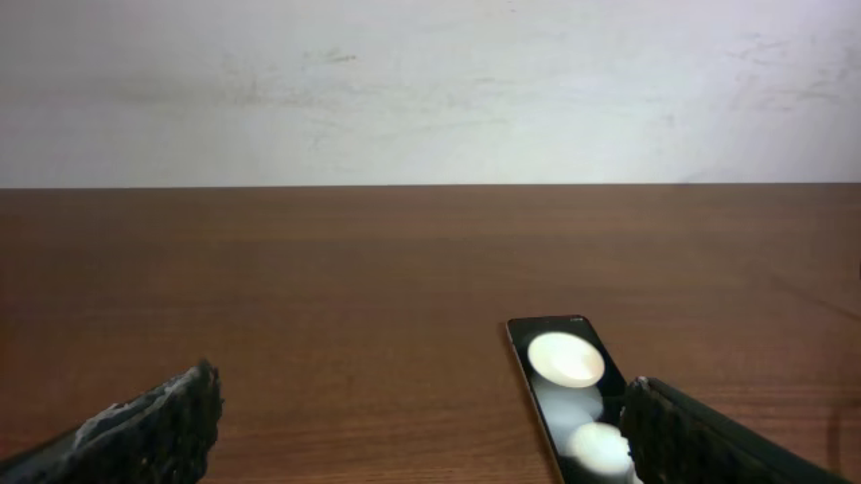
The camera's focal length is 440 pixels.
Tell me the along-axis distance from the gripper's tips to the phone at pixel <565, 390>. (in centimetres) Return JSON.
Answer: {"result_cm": 15.6}
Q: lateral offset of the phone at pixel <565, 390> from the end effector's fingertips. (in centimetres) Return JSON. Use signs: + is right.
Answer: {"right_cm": 9.4}
